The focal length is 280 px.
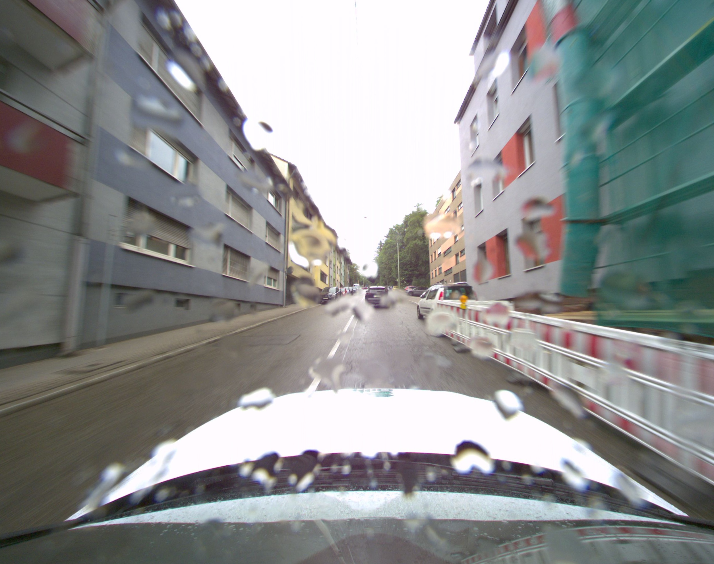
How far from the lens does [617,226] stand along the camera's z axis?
18.6 feet

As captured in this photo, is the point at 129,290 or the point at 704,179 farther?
the point at 129,290

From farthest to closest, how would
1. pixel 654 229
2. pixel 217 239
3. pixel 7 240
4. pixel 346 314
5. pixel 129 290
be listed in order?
pixel 346 314, pixel 217 239, pixel 129 290, pixel 7 240, pixel 654 229

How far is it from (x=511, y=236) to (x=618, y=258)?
4574mm

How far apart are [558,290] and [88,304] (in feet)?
34.9

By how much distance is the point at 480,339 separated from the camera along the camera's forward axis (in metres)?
5.69

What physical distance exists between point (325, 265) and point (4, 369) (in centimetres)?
3486

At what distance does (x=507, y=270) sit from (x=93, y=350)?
13.3 meters

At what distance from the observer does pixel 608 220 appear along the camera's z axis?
16.8ft

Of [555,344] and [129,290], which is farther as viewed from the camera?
[129,290]

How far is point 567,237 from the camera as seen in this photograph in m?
5.28

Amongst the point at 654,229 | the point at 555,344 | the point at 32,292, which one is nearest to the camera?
the point at 555,344

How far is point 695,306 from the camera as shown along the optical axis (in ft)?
14.2

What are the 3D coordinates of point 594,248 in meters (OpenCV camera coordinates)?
(4.58, -0.63, 5.15)

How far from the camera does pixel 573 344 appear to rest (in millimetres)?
3222

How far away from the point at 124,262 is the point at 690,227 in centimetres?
1232

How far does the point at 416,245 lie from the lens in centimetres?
5455

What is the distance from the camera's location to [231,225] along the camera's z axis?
44.4 ft

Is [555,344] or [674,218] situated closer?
[555,344]

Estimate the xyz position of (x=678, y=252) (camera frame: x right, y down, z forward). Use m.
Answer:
(5.61, -0.50, 4.61)

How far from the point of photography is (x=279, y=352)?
21.9 ft

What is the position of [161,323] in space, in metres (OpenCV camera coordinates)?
(-6.24, 1.31, 9.06)

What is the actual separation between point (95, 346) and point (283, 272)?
1483 cm
